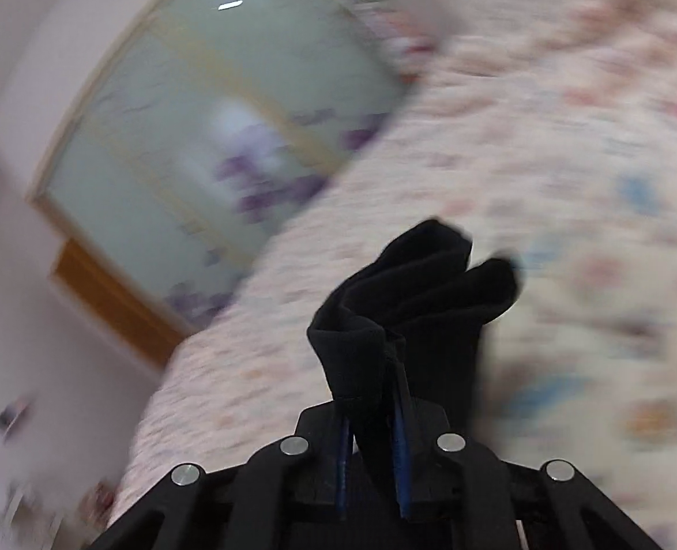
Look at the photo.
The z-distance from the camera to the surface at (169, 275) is 2.40 m.
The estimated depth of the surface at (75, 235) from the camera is 2.23 m.
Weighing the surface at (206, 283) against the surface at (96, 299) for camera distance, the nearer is the surface at (206, 283).
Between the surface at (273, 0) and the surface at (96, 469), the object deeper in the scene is the surface at (96, 469).
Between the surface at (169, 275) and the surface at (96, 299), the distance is 1.39 m.
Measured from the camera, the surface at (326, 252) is 0.83 m away.
